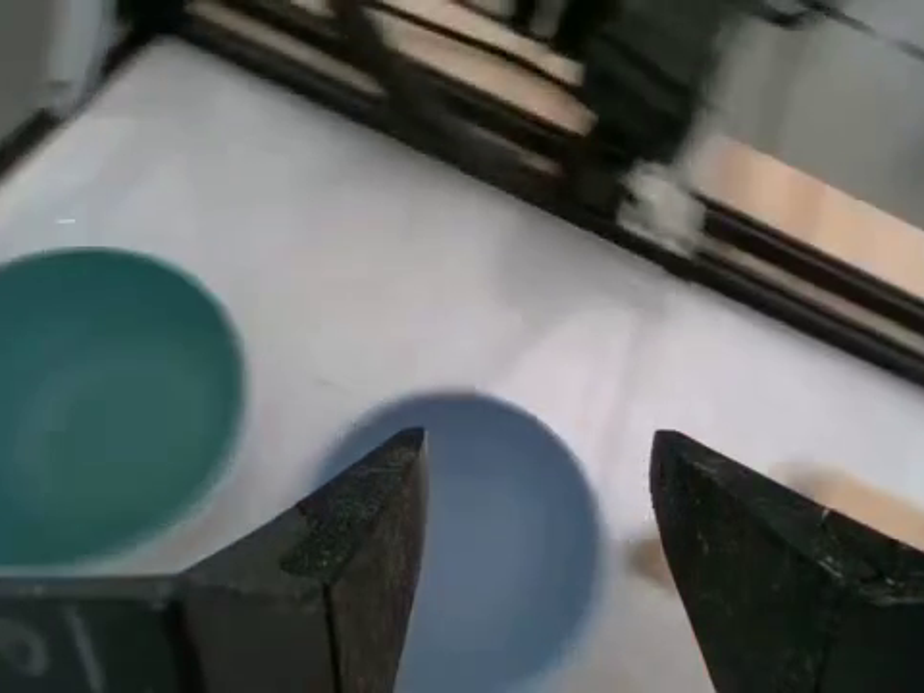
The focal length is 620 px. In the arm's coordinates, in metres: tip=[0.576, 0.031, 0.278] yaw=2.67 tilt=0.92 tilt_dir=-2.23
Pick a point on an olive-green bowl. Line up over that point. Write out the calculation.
Olive-green bowl: at (54, 407)
Going straight down, the gripper lands at: (382, 633)
Error right in the image ≈ -0.183 m
Error up in the image ≈ 0.097 m
Image right, in the arm's axes = (cos(yaw), sin(yaw)) = (cos(2.67), sin(2.67)) = (-0.891, 0.454)
Image up, in the arm's axes = (-sin(yaw), cos(yaw)) = (-0.454, -0.891)
Move = error right · image right + error up · image up = -0.183 · (-0.891, 0.454) + 0.097 · (-0.454, -0.891) = (0.119, -0.170) m
New position = tip + move = (0.576, 0.031) + (0.119, -0.170) = (0.695, -0.139) m
Length of the move = √(0.119² + (-0.170)²) = 0.208 m
Lined up already (within 0.02 m)? 0.208 ≥ 0.02, so no
